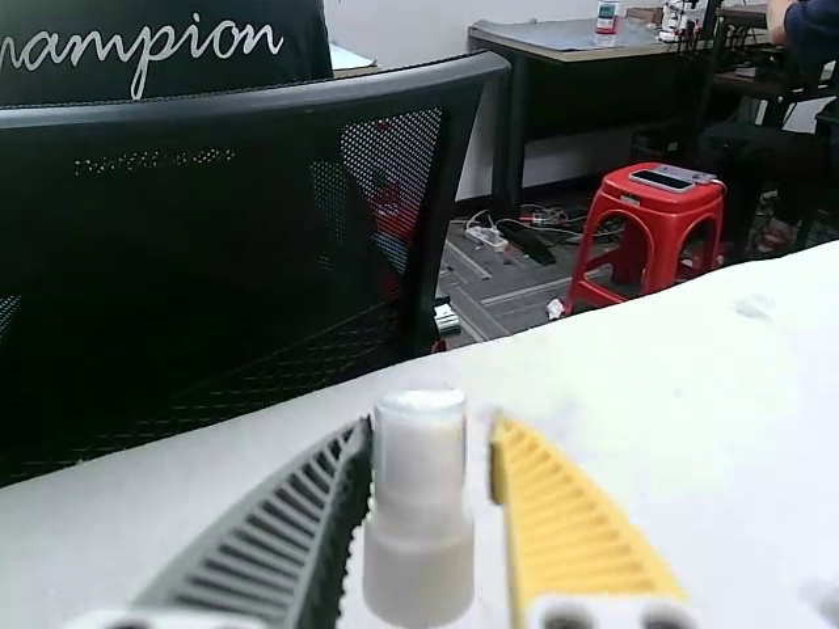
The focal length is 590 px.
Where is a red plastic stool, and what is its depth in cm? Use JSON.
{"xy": [663, 215], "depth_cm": 143.1}
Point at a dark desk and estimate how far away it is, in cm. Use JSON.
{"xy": [576, 39], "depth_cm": 176.4}
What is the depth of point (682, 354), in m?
0.405
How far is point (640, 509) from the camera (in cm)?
30.1
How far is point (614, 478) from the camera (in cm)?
31.7
